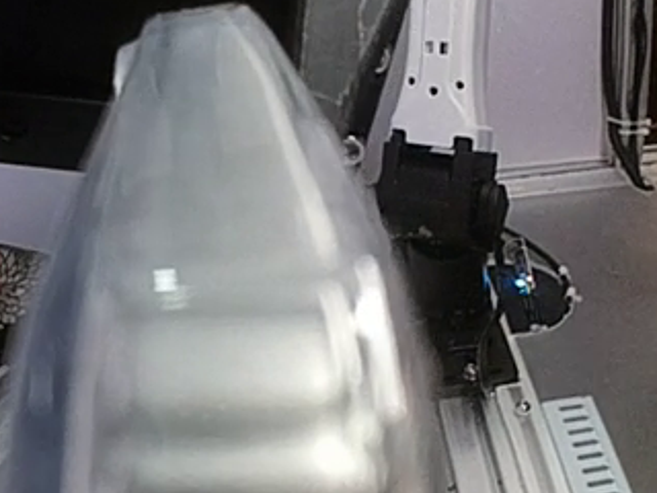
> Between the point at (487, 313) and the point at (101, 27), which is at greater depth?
the point at (487, 313)
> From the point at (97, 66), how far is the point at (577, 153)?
about 68.7 cm
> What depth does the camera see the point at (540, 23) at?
about 65.9 cm
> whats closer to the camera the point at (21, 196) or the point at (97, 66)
the point at (97, 66)
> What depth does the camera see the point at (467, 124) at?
about 44.9 cm
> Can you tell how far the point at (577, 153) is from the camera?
about 73.4 cm
